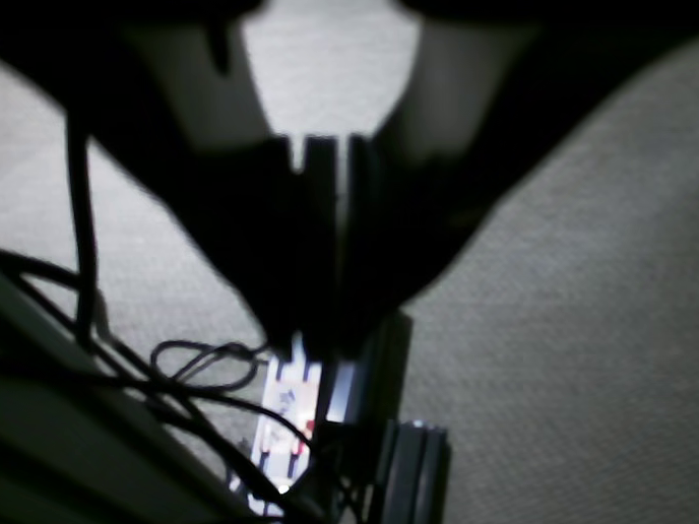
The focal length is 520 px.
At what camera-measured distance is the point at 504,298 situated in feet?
2.136

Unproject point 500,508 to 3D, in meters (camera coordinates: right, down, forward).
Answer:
(0.143, 0.236, 0.517)

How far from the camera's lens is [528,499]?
0.520 m

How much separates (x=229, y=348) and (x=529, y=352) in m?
0.367

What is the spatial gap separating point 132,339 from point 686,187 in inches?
29.85

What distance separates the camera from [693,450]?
0.532m

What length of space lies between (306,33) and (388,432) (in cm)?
80.2

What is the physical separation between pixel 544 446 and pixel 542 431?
1.5 cm

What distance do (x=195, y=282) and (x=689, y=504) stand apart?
1.980 feet

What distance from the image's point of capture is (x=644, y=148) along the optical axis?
0.775 metres

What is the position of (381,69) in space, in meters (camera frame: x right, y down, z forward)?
(0.056, -0.344, 0.932)

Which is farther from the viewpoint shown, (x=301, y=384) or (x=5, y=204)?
(x=5, y=204)

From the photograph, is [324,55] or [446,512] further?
[324,55]

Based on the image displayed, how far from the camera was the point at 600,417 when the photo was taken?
0.558 m

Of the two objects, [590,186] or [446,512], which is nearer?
[446,512]

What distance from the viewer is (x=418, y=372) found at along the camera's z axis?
60.4cm

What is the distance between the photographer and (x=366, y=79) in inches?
36.28

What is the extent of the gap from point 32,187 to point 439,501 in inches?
31.90

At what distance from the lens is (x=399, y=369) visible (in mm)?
610

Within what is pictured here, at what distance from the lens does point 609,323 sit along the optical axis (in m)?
0.618

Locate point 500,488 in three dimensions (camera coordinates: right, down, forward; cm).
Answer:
(14.6, 22.2, 52.6)
